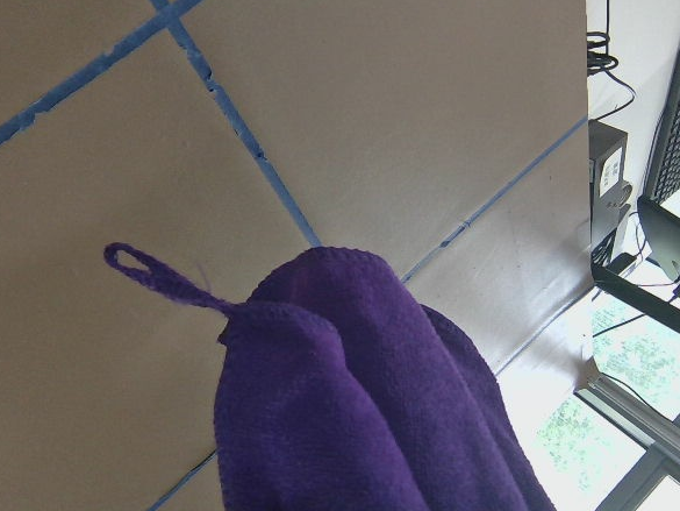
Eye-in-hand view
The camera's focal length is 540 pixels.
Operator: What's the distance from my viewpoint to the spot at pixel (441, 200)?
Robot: 61.5 cm, roughly.
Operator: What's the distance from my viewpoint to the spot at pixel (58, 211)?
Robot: 37.0 cm, roughly.
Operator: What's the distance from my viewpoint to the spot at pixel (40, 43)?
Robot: 31.5 cm, roughly.
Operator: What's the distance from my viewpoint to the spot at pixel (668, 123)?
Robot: 106.3 cm, roughly.
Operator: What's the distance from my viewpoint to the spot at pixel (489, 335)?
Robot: 86.9 cm, roughly.
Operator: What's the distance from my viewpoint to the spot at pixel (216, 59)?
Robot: 38.2 cm, roughly.
